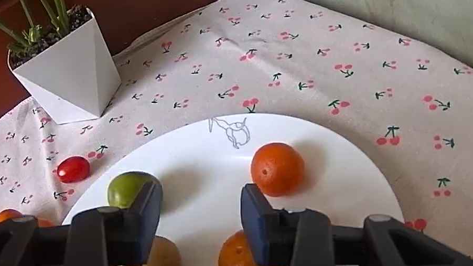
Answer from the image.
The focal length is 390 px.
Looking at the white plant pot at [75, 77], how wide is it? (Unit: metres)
0.081 metres

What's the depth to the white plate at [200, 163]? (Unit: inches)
9.8 inches

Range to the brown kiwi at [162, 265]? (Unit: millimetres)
186 millimetres

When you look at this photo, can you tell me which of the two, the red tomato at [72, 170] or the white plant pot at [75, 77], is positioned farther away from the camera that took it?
the white plant pot

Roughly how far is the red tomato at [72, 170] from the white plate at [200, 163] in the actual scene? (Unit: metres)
0.107 metres

